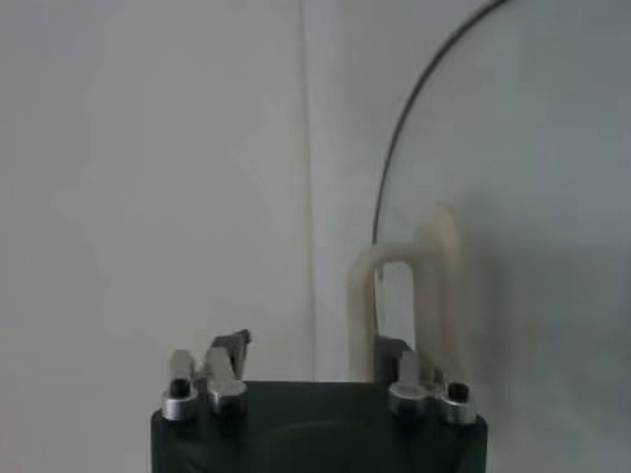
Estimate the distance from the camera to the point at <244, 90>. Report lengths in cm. ~54.3 cm.
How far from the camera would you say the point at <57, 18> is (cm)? ~49.1 cm.
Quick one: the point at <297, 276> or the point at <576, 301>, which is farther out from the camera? The point at <297, 276>.
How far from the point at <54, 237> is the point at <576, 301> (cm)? ~54.9 cm.
